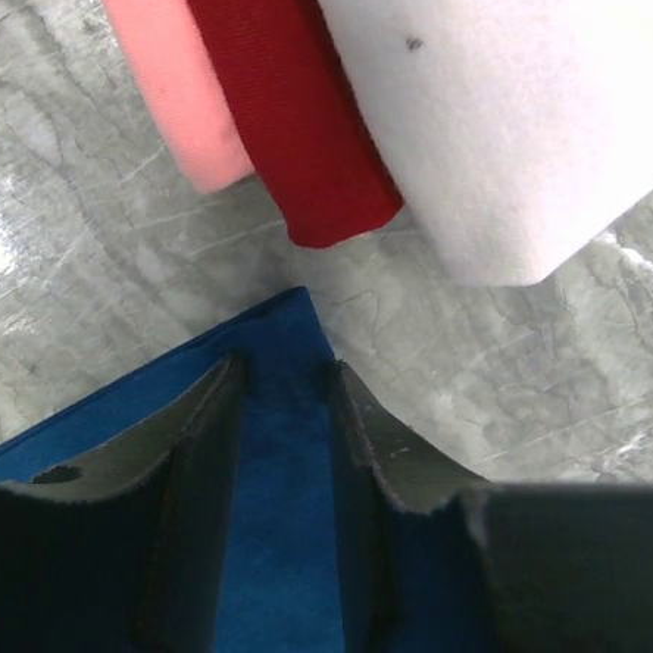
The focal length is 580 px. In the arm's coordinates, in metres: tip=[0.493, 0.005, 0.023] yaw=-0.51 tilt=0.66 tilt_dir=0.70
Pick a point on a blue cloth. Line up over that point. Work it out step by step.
Blue cloth: pixel (278, 605)
Going straight down, the gripper lands at: (282, 367)
Error right in the image ≈ -0.001 m
Error up in the image ≈ -0.078 m
Image right, in the arm's axes = (cos(yaw), sin(yaw)) = (cos(-0.51), sin(-0.51)) = (0.873, -0.488)
Image up, in the arm's axes = (-sin(yaw), cos(yaw)) = (0.488, 0.873)
Move = error right × image right + error up × image up = -0.001 × (0.873, -0.488) + (-0.078) × (0.488, 0.873) = (-0.039, -0.068) m
Goal = tip + move = (0.493, 0.005) + (-0.039, -0.068) = (0.454, -0.063) m
Length of the move = √((-0.039)² + (-0.068)²) = 0.078 m
Lined up already (within 0.02 m)? 0.078 ≥ 0.02, so no
